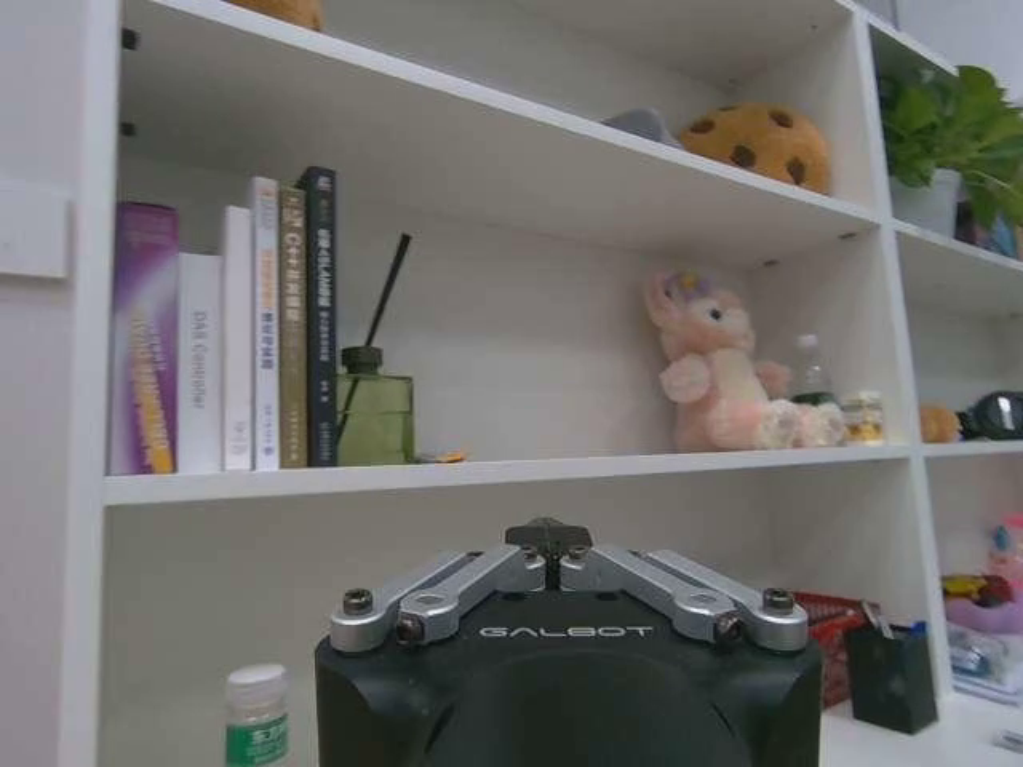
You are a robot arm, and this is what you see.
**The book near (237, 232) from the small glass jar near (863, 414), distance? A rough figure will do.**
Around 84 cm.

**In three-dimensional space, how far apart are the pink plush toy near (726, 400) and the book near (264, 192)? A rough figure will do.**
roughly 60 cm

